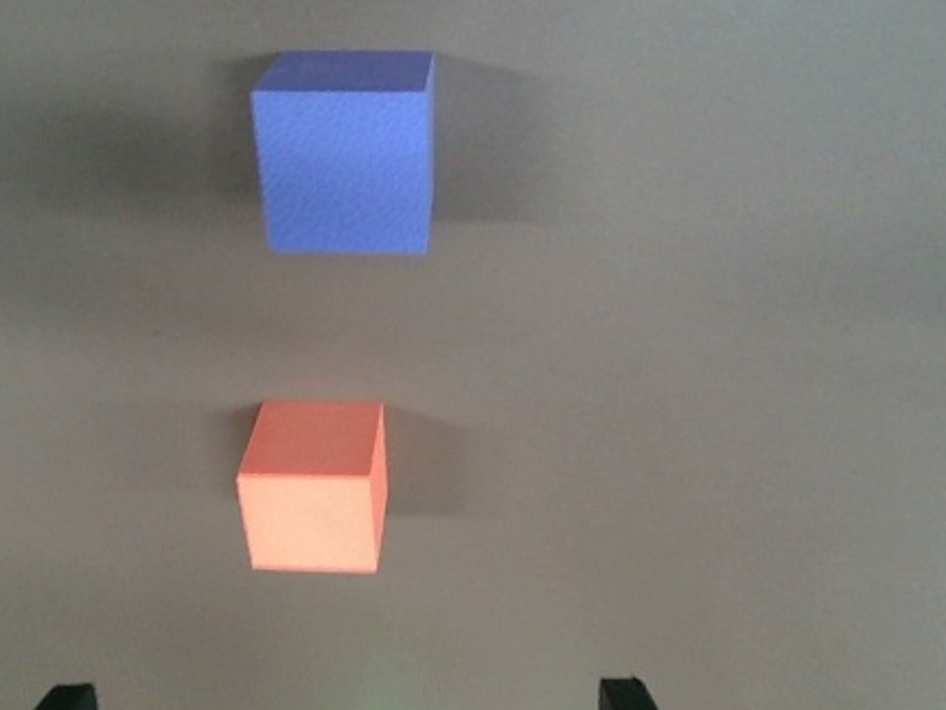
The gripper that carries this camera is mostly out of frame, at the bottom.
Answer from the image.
Q: need to line up on the blue block, how much each way
(in inches) A rough figure will do. Return JSON. Count right and up as positive.
A: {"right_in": 0, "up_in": 5}
Q: How much further along its pointing direction must the tool tip go to reach the level of the blue block? (in inches) A rough figure will do. Return JSON.
A: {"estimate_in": 6}
